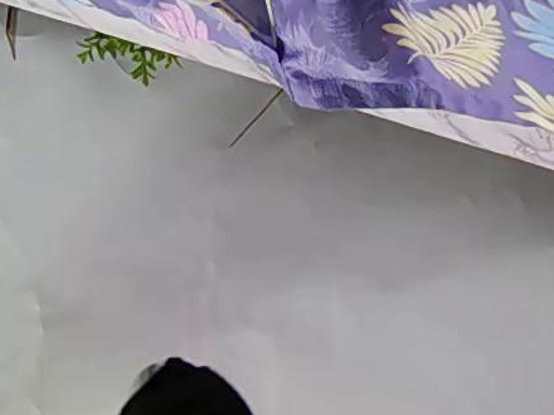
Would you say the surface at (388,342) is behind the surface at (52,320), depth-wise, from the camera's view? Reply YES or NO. NO
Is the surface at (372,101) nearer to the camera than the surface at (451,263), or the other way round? The closer one is the surface at (372,101).
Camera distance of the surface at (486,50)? Its depth is about 343 mm.
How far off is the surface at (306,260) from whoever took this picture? About 667 mm.
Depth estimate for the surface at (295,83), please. Roughly 435 mm.
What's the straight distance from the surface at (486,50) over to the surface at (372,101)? 105 mm
